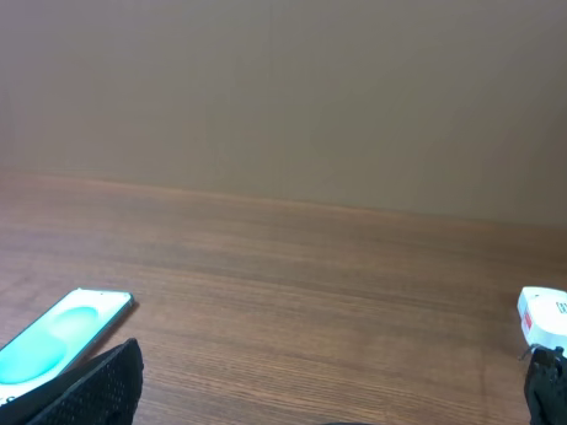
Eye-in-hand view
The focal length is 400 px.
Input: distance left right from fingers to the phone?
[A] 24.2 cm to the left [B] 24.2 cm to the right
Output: [A] 24.2 cm to the left
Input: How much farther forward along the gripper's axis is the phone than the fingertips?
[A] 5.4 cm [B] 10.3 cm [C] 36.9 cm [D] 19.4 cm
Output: [D] 19.4 cm
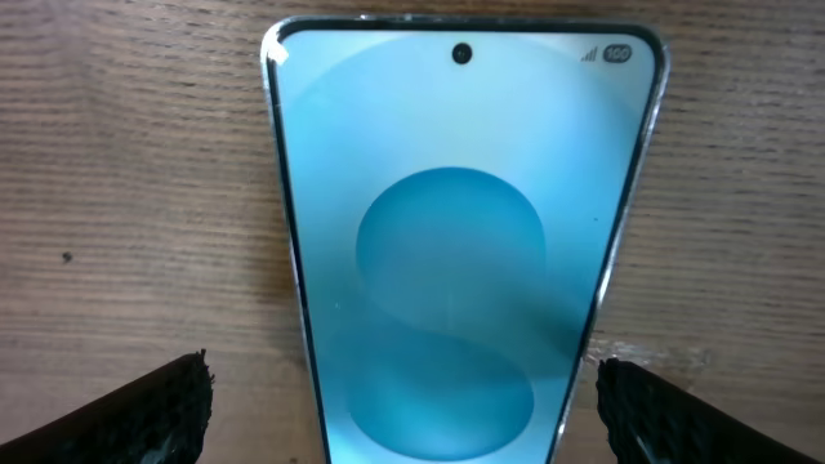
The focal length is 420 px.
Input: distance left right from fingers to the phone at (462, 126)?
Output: 1.0 cm to the right
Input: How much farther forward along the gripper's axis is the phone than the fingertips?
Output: 0.8 cm
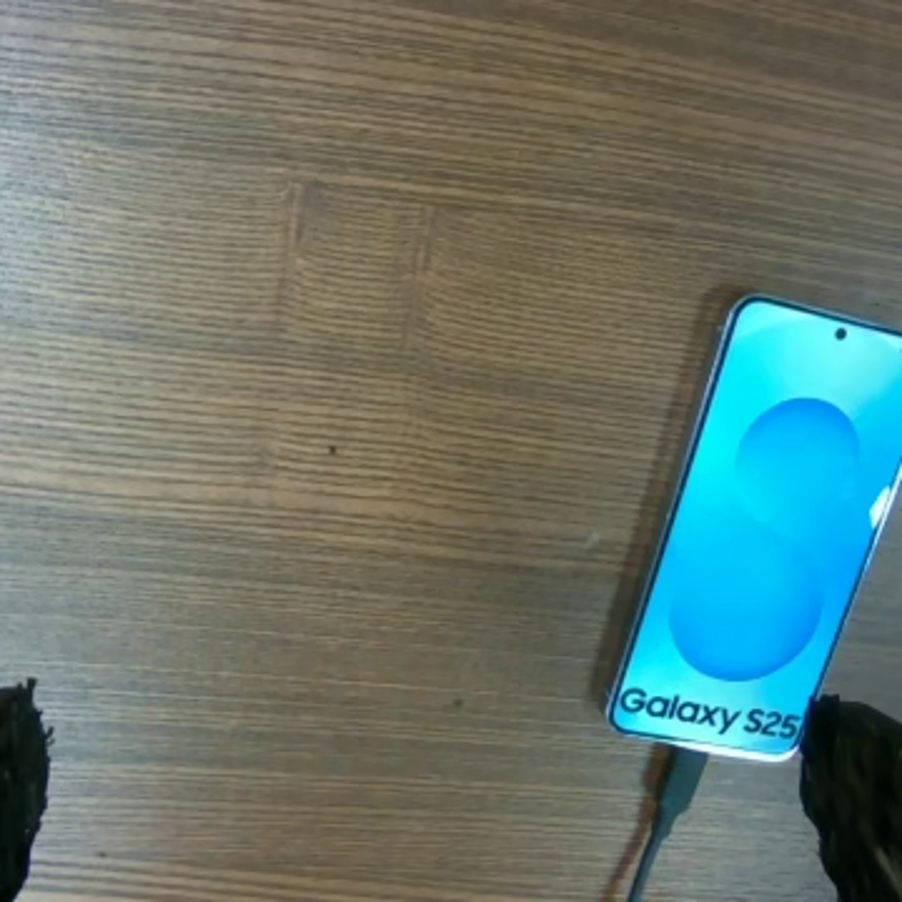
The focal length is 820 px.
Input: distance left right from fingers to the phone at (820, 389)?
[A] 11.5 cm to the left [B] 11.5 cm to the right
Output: [B] 11.5 cm to the right
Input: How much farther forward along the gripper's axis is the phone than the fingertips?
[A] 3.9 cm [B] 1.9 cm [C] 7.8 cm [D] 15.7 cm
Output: [D] 15.7 cm
